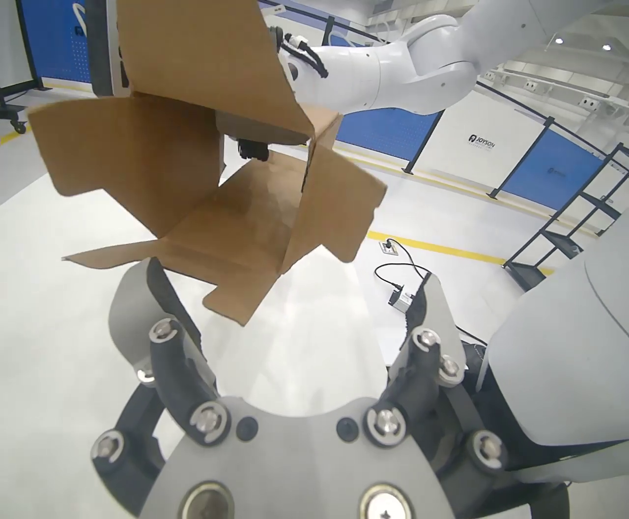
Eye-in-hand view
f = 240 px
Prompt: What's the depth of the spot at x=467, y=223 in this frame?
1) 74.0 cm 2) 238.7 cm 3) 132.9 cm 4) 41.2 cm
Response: 2) 238.7 cm

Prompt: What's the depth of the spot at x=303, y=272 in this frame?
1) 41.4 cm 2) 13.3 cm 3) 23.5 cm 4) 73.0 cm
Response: 1) 41.4 cm

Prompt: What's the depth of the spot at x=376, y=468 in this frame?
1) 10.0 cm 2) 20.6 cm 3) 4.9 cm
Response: 3) 4.9 cm

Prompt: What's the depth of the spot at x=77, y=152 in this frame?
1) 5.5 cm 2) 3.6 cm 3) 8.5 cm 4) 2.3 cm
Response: 3) 8.5 cm

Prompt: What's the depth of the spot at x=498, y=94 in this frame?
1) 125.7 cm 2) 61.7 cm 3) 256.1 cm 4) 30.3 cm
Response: 3) 256.1 cm

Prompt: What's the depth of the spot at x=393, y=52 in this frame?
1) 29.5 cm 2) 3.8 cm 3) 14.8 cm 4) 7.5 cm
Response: 1) 29.5 cm

